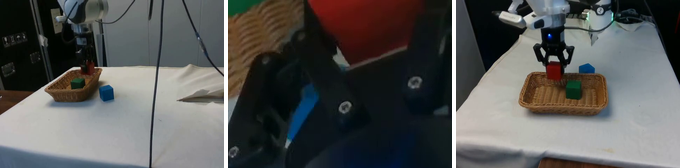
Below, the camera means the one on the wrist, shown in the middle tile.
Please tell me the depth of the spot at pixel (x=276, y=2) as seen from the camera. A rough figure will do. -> 35 centimetres
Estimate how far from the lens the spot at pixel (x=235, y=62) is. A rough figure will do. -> 35 centimetres
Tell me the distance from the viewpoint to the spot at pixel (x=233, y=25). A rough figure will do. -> 36 centimetres
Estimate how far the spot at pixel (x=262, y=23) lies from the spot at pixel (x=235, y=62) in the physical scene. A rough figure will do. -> 3 centimetres
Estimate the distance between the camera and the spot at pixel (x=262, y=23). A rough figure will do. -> 35 centimetres
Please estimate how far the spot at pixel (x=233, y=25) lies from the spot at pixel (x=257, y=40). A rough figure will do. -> 3 centimetres
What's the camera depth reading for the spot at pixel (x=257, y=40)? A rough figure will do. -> 34 centimetres
